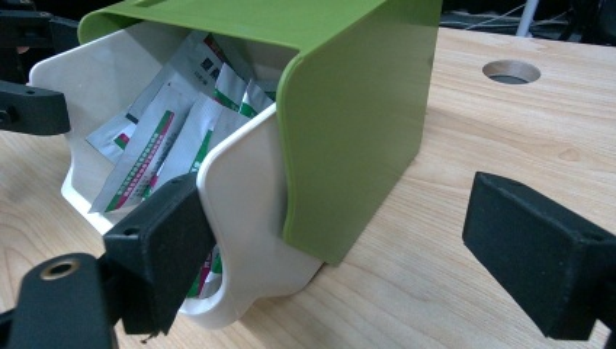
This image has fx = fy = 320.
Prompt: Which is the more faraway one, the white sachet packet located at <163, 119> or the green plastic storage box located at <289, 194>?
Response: white sachet packet

